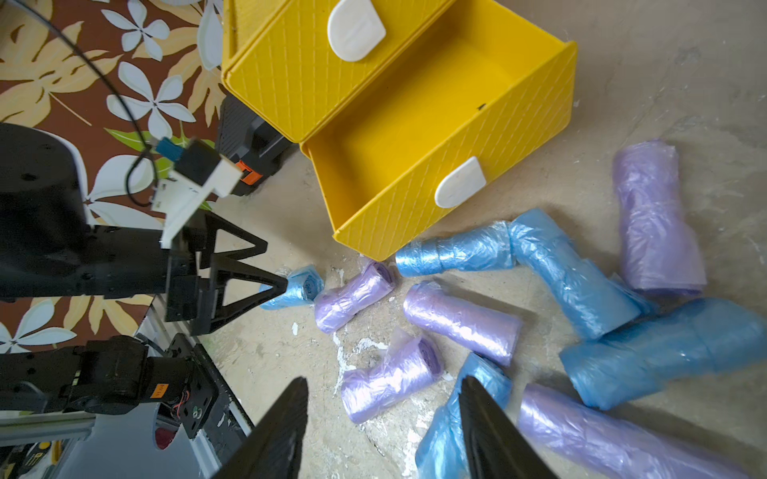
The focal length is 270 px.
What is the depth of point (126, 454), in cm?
48.7
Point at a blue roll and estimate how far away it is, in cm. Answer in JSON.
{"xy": [651, 358], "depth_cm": 16.6}
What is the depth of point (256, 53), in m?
0.186
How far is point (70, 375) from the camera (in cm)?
33.9
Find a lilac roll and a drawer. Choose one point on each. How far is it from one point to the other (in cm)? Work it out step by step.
Lilac roll: pixel (485, 330), depth ≈ 22.5 cm
Drawer: pixel (475, 92), depth ≈ 25.4 cm
Difference in the image plane ≈ 20.1 cm
Depth difference = 25.4 - 22.5 = 2.9 cm
Distance = √(difference in the image plane² + depth difference²) = √(20.1² + 2.9²) = 20.3 cm
